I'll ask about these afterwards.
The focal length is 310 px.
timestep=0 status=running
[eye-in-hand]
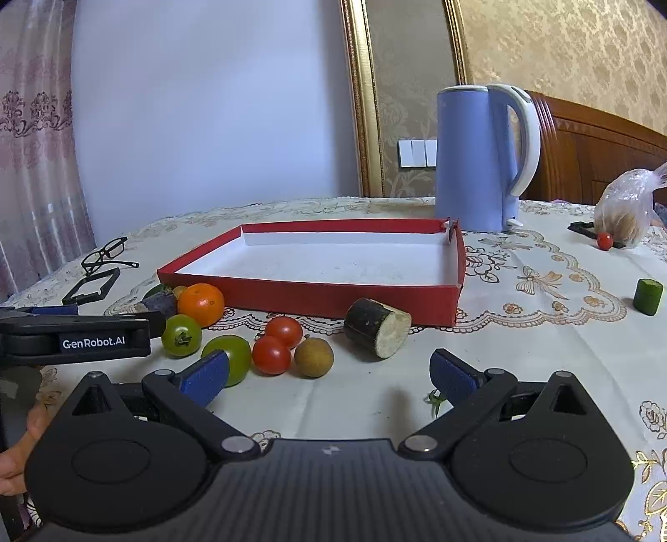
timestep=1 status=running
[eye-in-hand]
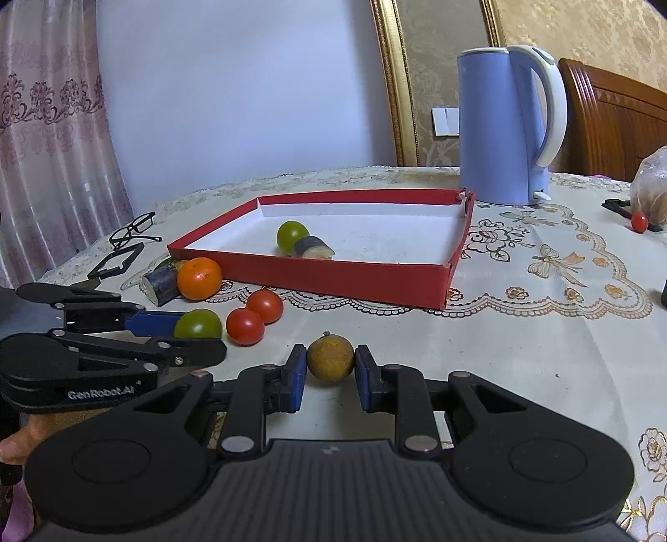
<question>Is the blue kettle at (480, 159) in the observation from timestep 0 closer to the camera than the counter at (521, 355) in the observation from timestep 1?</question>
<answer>No.</answer>
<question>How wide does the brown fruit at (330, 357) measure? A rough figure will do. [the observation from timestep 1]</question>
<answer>2 centimetres.</answer>
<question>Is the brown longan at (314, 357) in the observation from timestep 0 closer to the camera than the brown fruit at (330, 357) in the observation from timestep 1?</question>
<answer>No.</answer>
